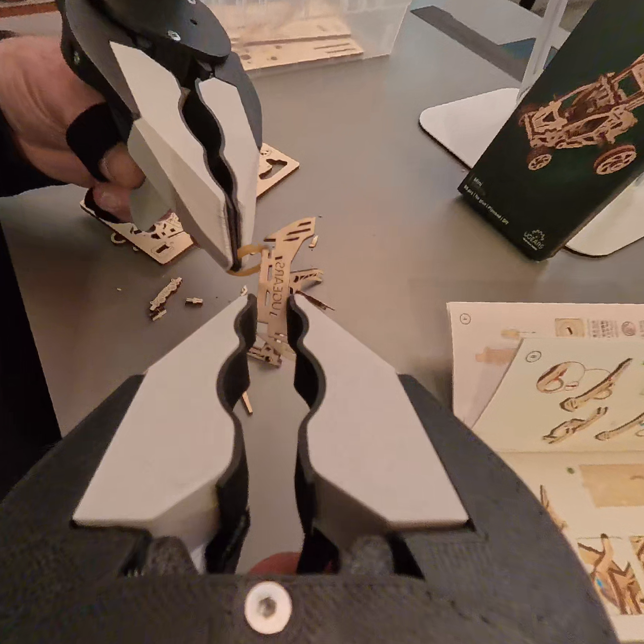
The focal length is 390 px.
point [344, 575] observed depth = 5 cm
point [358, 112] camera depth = 43 cm
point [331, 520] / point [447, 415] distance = 3 cm
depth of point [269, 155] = 36 cm
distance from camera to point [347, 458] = 7 cm
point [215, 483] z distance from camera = 7 cm
